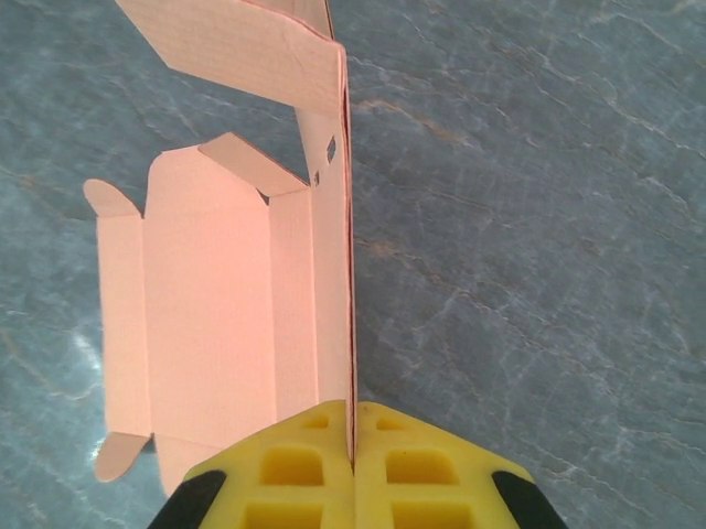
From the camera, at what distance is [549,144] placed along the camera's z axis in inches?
12.80

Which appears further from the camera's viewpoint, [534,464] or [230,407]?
[534,464]

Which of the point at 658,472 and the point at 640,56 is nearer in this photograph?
the point at 658,472

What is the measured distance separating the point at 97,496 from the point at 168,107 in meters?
0.282

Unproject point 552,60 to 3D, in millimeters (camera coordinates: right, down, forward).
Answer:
(153, -158, 337)

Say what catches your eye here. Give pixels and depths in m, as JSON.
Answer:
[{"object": "upright panel", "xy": [221, 298], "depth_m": 0.264}]

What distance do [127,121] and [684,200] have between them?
1.396ft

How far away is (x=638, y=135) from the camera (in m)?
0.326

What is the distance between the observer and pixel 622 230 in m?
0.314

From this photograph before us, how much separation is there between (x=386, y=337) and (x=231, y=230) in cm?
12.8

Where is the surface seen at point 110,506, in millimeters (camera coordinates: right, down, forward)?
(-164, 164, 285)

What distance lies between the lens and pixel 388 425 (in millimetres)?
81

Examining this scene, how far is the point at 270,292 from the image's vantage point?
0.248 metres

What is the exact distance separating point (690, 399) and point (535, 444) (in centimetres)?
11.3

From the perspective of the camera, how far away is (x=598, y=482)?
28.6 cm

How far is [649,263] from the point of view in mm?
310

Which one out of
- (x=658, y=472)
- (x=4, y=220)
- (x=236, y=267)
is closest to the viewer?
(x=236, y=267)

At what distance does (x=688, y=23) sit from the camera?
341 millimetres
